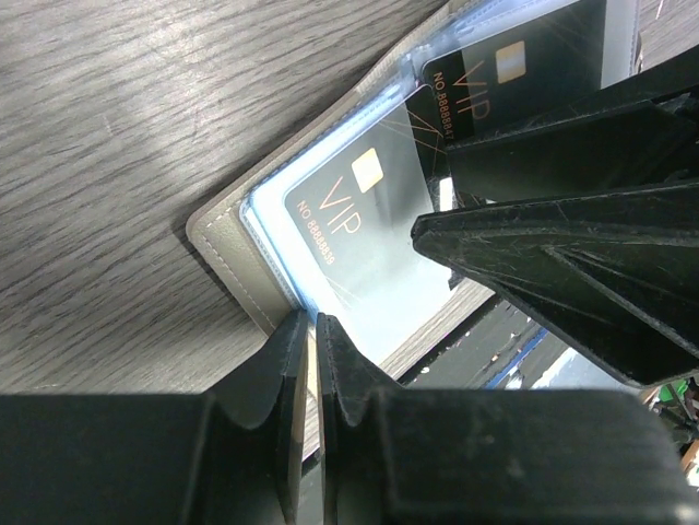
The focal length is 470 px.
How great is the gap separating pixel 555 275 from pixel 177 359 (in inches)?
4.29

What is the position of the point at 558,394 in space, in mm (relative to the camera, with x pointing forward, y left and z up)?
(35, -15, -10)

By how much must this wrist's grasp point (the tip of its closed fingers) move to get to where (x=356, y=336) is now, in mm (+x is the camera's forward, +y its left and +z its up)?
(15, -16, -7)

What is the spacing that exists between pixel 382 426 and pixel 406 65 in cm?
12.0

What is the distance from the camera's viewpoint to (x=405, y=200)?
0.150 metres

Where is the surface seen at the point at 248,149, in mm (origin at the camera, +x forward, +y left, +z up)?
(118, 26, 29)

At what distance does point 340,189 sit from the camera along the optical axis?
0.132 m

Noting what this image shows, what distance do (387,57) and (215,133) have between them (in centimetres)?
5.5

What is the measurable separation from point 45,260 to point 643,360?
16.1 centimetres

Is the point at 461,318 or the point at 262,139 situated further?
the point at 461,318

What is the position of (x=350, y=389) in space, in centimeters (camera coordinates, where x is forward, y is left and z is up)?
(8.4, 0.0, -2.3)

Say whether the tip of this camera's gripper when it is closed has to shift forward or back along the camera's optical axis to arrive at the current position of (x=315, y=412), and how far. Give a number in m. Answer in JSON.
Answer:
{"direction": "forward", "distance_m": 0.035}

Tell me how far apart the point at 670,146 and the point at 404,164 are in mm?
73

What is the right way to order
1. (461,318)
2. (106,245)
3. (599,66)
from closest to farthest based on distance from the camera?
(106,245) → (599,66) → (461,318)

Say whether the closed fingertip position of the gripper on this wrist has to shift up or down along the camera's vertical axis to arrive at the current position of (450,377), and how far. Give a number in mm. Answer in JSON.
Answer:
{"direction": "down", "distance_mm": 41}

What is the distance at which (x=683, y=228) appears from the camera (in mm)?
105

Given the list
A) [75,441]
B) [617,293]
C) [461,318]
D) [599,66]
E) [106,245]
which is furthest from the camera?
[461,318]

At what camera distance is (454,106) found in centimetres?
14.4

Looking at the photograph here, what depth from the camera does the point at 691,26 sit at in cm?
27.8

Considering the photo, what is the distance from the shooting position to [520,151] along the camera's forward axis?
14.7 centimetres

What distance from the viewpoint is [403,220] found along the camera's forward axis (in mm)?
154

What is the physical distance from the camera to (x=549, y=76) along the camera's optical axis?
15.4 cm

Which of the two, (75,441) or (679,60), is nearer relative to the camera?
(75,441)

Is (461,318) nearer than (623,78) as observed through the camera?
No

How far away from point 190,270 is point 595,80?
144 mm

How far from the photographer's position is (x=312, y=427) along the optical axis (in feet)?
0.608

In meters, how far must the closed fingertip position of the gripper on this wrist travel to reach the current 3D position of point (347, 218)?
0.036
